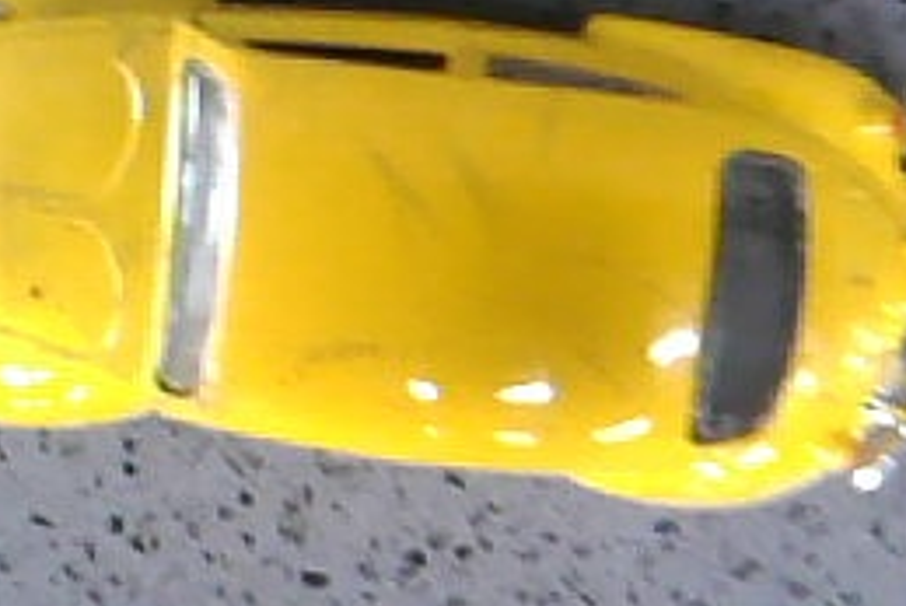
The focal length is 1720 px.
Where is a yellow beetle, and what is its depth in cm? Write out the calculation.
Position in the image: (641, 260)
Endpoints: (367, 452), (420, 17)
Apparent size = √((420 − 367)² + (452 − 17)²) = 438 px
True size ≈ 4.0 cm
Distance from the camera = focal length × true size / apparent size = 1720 × 4.0 / 438 = 15.7 cm
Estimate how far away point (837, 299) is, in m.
0.162
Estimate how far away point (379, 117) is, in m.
0.149
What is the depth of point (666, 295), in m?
0.152
